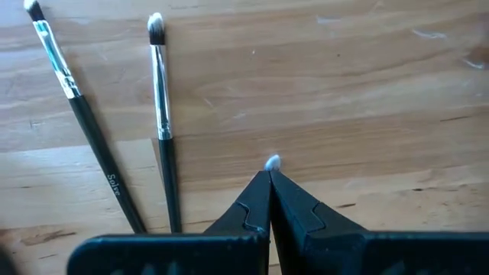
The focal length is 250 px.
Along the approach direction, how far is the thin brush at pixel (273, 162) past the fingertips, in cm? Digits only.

1.6

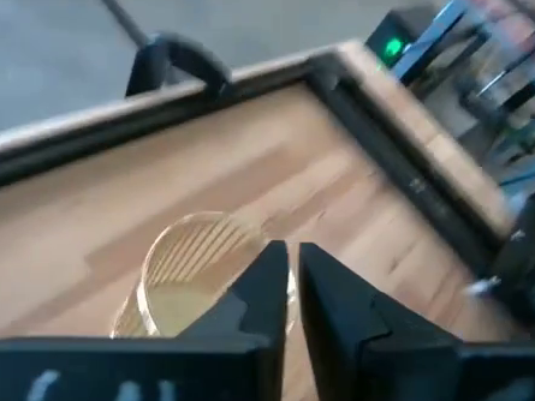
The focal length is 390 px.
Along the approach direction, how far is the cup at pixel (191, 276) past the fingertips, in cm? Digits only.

15.7

